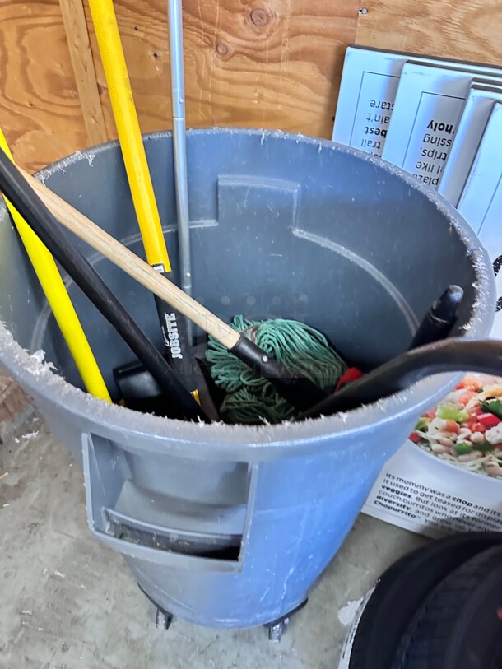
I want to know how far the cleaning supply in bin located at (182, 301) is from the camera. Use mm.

1066 mm

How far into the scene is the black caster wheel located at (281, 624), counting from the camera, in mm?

1342 mm

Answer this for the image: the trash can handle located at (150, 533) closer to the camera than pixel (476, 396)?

Yes

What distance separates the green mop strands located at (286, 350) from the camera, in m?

1.363 m

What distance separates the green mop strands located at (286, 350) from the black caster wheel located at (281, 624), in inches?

16.9 in

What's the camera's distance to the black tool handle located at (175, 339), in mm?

1241 mm

